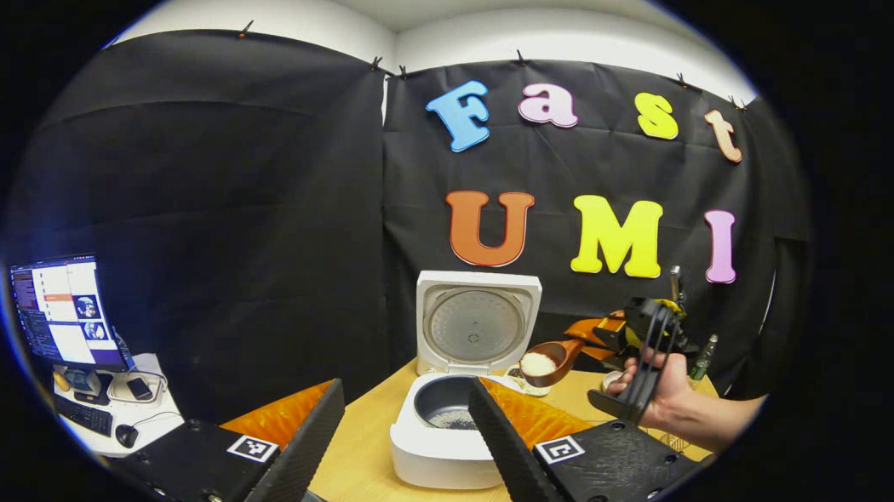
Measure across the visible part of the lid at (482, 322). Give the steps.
True size ≈ 20.9 cm
Opposite edges: (416, 319), (533, 326)
Apparent size = √((533 − 416)² + (326 − 319)²) = 117 px
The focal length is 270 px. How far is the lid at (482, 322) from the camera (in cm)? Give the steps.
Distance = focal length × true size ÷ apparent size = 270 × 20.9 ÷ 117 = 48.2 cm
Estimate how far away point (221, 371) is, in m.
0.58
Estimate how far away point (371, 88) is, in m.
0.86
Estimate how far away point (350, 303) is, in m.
0.90
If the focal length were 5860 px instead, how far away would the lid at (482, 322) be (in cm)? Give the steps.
Distance = focal length × true size ÷ apparent size = 5860 × 20.9 ÷ 117 = 1046.8 cm
